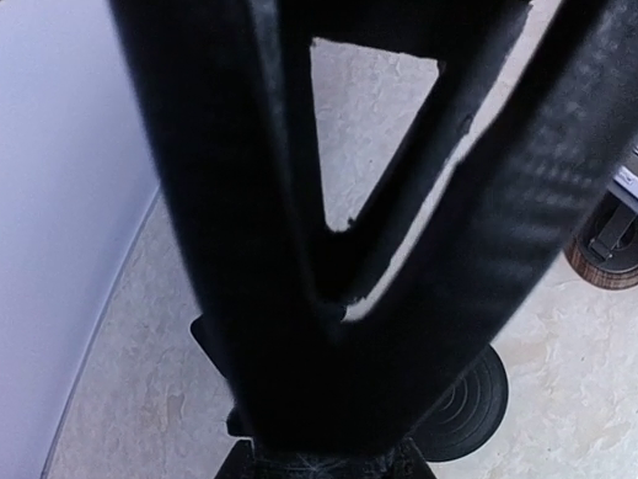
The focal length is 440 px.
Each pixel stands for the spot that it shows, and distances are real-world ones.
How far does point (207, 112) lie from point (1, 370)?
25.15 inches

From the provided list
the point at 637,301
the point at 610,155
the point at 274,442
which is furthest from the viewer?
the point at 637,301

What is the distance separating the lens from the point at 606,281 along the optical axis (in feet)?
0.960

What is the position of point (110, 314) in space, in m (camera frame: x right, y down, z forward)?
(-0.291, 0.104, 0.552)

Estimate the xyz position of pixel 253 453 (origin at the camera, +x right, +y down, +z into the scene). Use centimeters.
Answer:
(-1.4, 4.5, 8.2)

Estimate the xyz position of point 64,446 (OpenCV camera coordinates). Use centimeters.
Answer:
(-38.2, 30.9, 52.4)

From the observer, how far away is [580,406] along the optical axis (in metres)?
0.276

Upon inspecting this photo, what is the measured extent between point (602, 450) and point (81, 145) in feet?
2.096

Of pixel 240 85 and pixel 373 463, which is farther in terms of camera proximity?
pixel 373 463

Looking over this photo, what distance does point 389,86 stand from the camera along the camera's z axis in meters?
0.459

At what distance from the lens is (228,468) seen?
0.254ft

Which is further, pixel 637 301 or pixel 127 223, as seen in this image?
pixel 127 223

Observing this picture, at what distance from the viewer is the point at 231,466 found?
0.078 meters

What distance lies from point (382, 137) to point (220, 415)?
13.19 inches

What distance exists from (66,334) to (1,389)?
0.134m

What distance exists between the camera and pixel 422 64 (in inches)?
17.58

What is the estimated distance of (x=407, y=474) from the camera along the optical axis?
73mm

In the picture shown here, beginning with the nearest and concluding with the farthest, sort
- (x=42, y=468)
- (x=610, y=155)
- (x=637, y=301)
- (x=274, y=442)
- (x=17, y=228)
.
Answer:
(x=610, y=155) → (x=274, y=442) → (x=637, y=301) → (x=17, y=228) → (x=42, y=468)

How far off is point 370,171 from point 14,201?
1.390 feet

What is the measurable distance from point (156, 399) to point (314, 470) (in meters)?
0.458

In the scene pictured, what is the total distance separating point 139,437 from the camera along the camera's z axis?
0.461 metres

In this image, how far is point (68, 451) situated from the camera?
20.32 inches

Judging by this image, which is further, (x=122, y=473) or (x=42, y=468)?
(x=42, y=468)
